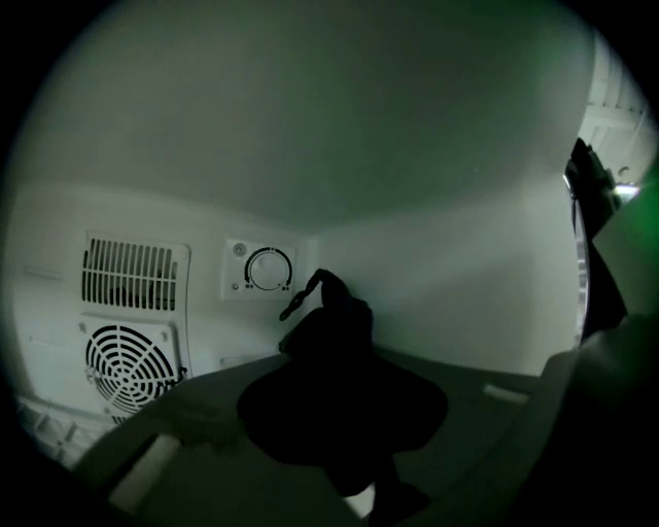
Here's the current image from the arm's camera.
Please report the distance between the lens and the point at <259, 253>. Answer in a sentence. Answer: The camera is 5.1 inches from the point at <259, 253>.
Give me the direct distance from the point at <253, 292> to the point at <387, 208>. Answer in a sentence. Answer: The distance is about 5.0 inches.
Which of the point at <387, 208> and the point at <253, 292> is the camera farther from? Answer in a sentence. Answer: The point at <253, 292> lies farther out.
Estimate depth: the point at <439, 172>. Tell me briefly. Answer: 2.4 inches from the camera.
Give me the depth of the point at <312, 243>. Answer in a sentence. Answer: I'd say 6.4 inches.
What distance is the point at <442, 235> from the camera at? Tell me briefly. Answer: 3.2 inches from the camera.
How far back from the lens is the point at <442, 359>? Answer in a sentence. Answer: It's about 2.9 inches away.
How far is the point at <442, 235> to the point at <259, 253>? Tell me briefly. Answer: Just about 5.5 inches.
